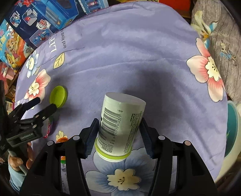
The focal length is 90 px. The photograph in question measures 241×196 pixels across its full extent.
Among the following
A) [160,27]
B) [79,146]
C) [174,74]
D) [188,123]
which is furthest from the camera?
[160,27]

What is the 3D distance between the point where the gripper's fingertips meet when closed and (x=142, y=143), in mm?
60

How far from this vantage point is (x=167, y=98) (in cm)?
15.2

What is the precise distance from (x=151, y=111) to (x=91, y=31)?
0.944ft

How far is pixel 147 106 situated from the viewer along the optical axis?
0.513 ft

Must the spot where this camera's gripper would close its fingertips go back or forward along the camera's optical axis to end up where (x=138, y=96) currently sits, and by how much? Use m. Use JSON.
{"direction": "forward", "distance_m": 0.034}

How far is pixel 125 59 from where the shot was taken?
7.44 inches

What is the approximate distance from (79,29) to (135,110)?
320mm

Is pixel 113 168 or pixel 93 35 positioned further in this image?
pixel 93 35

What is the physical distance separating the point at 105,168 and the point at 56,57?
0.30 m

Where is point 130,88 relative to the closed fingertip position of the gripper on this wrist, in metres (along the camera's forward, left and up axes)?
(0.042, -0.020, 0.052)

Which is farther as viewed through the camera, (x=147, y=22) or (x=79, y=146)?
(x=147, y=22)

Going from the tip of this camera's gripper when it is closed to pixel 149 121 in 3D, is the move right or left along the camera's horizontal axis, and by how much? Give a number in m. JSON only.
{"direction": "right", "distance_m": 0.051}

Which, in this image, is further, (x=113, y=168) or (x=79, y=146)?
(x=113, y=168)

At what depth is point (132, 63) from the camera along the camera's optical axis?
184 mm

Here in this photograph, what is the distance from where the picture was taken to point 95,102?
17.6 cm

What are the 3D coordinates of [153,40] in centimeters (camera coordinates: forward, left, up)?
(18.2, -8.4, 13.6)

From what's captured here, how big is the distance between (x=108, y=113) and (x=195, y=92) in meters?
0.17

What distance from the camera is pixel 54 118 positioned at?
183 mm

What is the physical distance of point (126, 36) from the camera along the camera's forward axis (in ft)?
0.66

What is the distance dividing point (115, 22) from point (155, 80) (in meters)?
0.22

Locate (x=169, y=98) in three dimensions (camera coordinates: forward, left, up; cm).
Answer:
(15.1, -9.2, -0.4)

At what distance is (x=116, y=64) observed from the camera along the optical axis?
0.19 meters

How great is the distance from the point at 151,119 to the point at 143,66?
0.10 metres

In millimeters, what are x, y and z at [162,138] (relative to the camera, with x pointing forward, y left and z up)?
(72, -39, -37)

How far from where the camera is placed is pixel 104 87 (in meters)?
0.18

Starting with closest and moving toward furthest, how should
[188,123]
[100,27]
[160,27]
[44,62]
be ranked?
[188,123] → [160,27] → [100,27] → [44,62]
